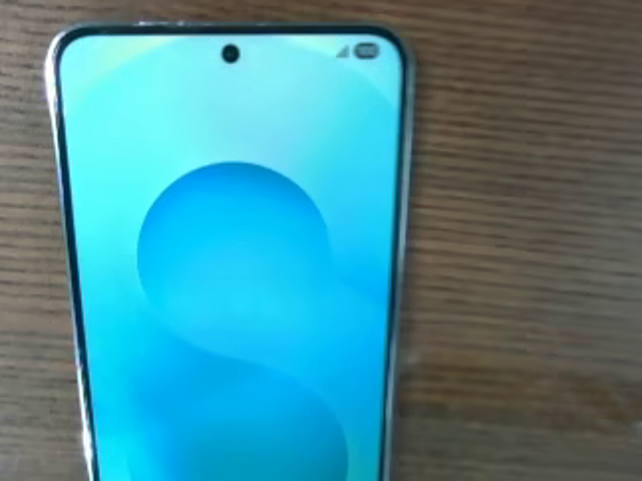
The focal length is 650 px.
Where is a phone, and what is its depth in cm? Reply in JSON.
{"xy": [229, 124], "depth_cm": 12.9}
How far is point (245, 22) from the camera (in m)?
0.129
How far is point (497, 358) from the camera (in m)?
0.156
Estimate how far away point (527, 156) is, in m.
0.141
